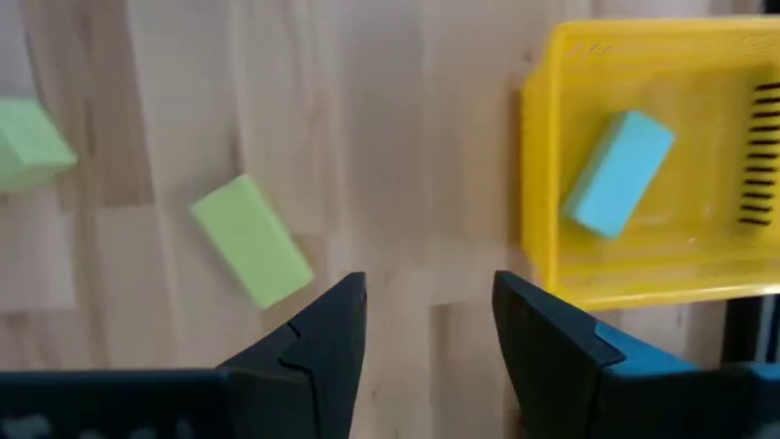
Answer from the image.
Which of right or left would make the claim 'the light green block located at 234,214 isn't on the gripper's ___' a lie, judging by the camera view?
Left
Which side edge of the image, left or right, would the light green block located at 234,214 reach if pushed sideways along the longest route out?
Right
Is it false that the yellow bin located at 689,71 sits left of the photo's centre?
Yes
